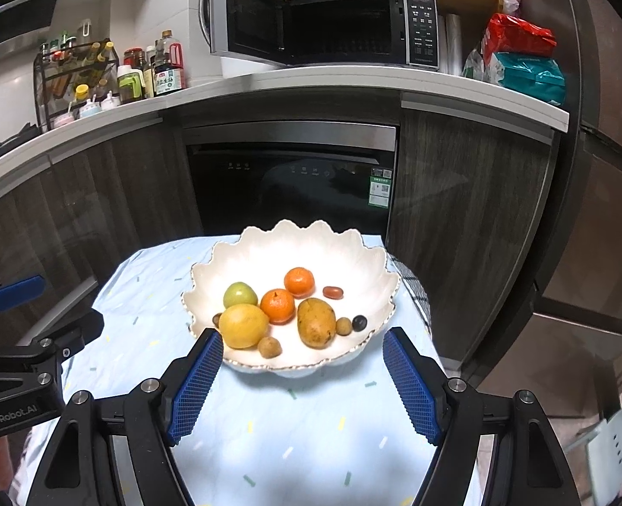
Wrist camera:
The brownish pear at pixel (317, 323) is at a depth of 30.5 centimetres.
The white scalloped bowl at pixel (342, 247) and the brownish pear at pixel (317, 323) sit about 15.6 centimetres from each other.
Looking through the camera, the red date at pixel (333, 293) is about 38.1 centimetres away.
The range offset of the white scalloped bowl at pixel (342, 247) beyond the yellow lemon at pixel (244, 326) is 13.5 centimetres.
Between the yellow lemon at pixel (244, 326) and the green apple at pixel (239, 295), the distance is 5.8 centimetres.
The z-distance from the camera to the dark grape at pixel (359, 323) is 32.4 centimetres.
